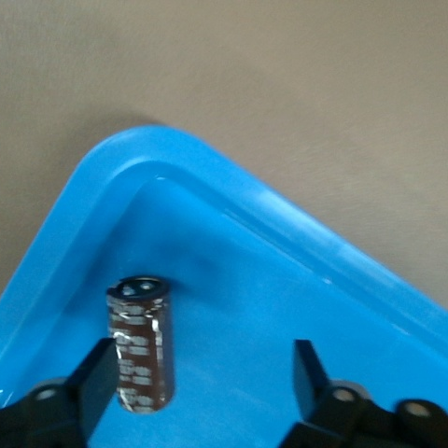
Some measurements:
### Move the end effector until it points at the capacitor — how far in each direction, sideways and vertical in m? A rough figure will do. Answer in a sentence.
Adjust 0.03 meters to the left and 0.01 meters up.

